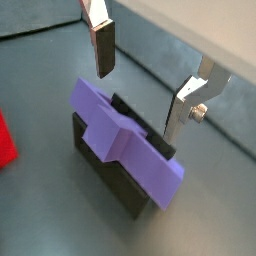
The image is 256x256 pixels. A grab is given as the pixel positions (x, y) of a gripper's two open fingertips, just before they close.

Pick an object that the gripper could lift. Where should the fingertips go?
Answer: [[72, 147], [152, 137]]

